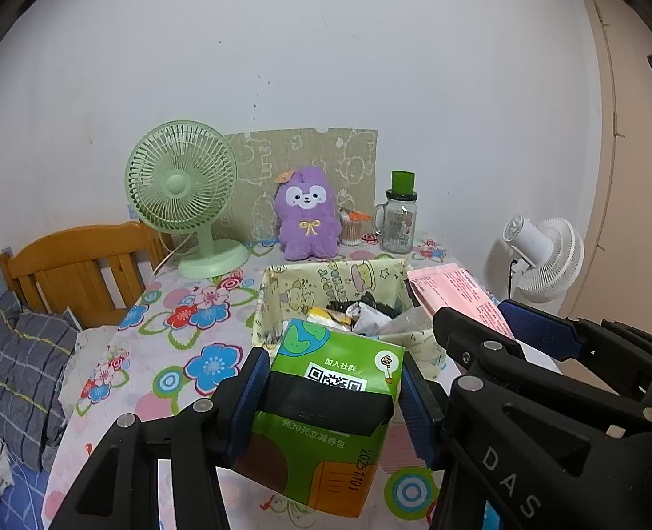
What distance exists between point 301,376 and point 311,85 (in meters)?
0.661

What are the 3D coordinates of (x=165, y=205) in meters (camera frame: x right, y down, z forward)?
(-0.281, -0.110, 0.416)

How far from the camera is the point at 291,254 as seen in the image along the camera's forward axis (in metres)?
0.590

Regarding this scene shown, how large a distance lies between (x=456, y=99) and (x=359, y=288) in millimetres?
628

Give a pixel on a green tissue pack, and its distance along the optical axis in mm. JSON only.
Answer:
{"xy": [326, 417], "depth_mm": 84}

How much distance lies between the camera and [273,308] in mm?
330

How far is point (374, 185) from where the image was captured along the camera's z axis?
2.261ft

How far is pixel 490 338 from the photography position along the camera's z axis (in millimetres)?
87

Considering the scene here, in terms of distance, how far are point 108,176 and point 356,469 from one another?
2.758 ft

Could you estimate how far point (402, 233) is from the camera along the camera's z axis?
600 mm

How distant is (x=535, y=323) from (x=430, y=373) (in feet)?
0.621

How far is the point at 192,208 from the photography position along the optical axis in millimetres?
440

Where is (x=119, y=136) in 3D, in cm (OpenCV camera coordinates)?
(-54.7, -35.5, 51.3)

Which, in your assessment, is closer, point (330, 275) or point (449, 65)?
point (330, 275)

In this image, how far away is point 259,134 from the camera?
1.950 feet

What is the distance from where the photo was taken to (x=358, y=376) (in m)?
0.097

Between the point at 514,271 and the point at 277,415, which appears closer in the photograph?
the point at 277,415

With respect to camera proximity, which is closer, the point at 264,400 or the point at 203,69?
the point at 264,400
